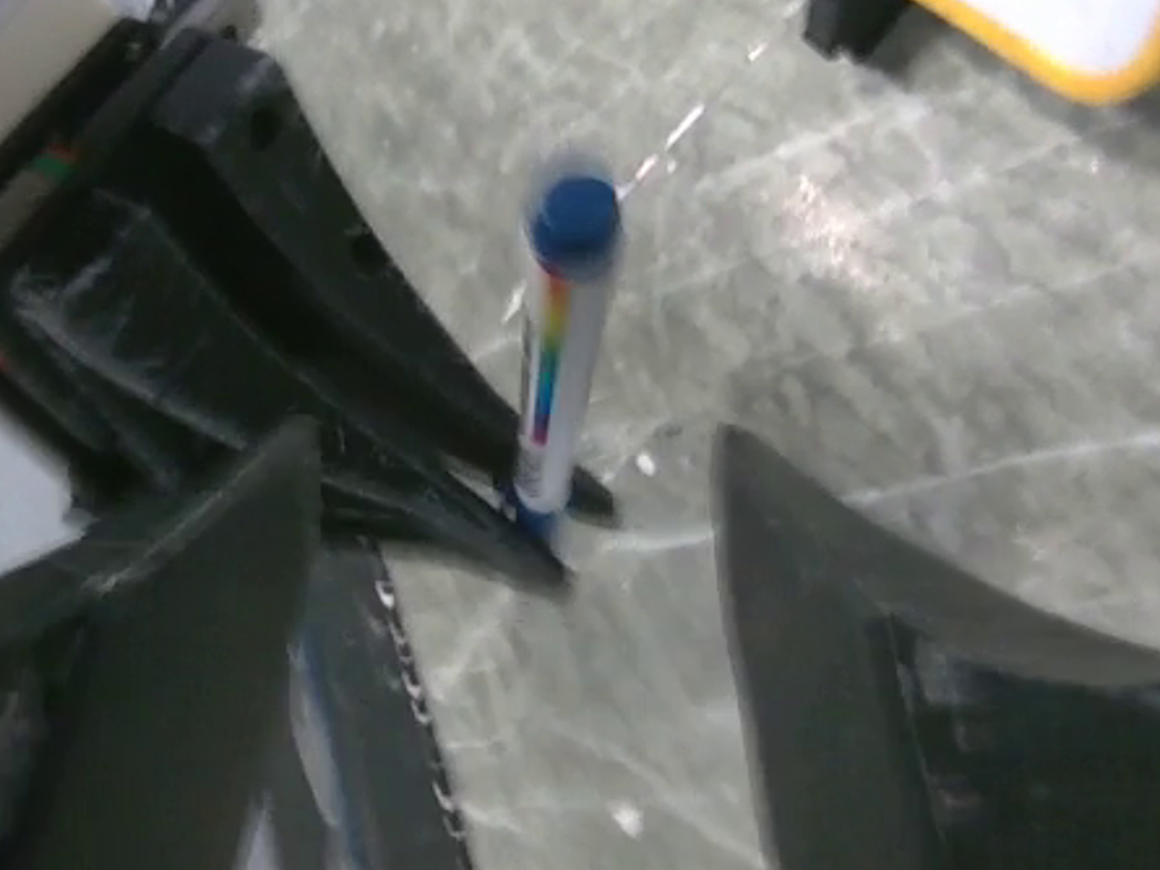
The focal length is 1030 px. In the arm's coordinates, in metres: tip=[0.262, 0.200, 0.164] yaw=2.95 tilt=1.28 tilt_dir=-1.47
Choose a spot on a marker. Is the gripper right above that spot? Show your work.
Marker: pixel (572, 225)
Spot straight below the gripper: (951, 524)
Gap right in the image ≈ 0.039 m, ignoring height (the point only appears left of the landing spot because of the viewpoint)
Gap up in the image ≈ 0.016 m
Image right, in the arm's axes = (cos(yaw), sin(yaw)) = (cos(2.95), sin(2.95)) = (-0.982, 0.190)
Image up, in the arm's axes = (-sin(yaw), cos(yaw)) = (-0.190, -0.982)
Move = gap right × image right + gap up × image up = 0.039 × (-0.982, 0.190) + 0.016 × (-0.190, -0.982) = (-0.041, -0.008) m
Goal = tip + move = (0.262, 0.200) + (-0.041, -0.008) = (0.221, 0.192) m
Distance to move = √((-0.041)² + (-0.008)²) = 0.042 m
Lined up (within 0.02 m)? 0.042 ≥ 0.02, so no
